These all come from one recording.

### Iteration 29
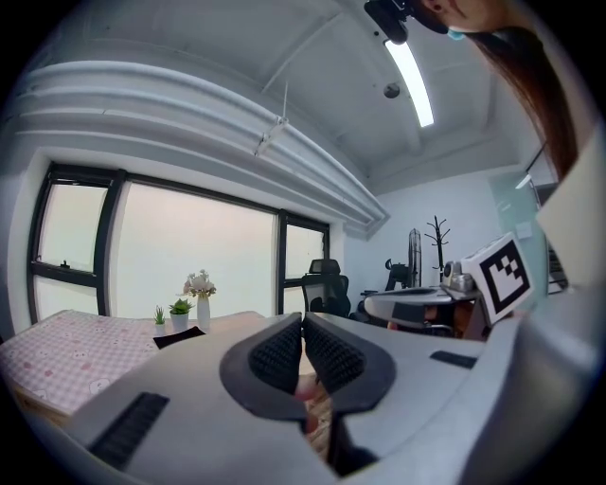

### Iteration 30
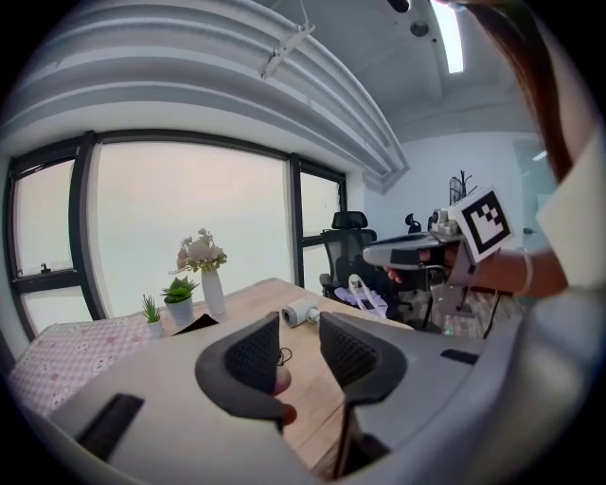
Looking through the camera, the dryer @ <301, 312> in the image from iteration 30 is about 17.0 in away.
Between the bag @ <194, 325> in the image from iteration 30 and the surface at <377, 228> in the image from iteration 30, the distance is 102.8 in.
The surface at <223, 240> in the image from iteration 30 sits 39.8 in from the camera.
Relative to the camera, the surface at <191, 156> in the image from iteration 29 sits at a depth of 33.7 in.
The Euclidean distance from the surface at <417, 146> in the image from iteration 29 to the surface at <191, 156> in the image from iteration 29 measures 142.0 in.
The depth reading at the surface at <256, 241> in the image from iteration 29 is 61.8 in.
